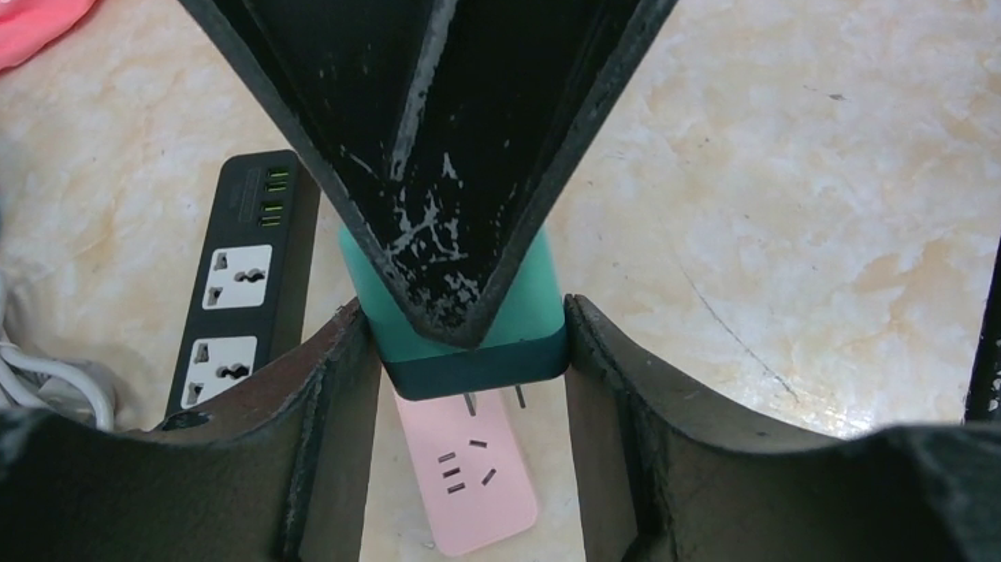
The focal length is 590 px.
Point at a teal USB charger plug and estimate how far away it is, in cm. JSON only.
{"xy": [521, 353], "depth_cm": 12.2}
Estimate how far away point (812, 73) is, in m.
0.335
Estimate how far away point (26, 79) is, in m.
0.456
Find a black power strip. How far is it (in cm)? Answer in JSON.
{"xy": [248, 301], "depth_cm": 29.4}
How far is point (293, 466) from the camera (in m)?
0.069
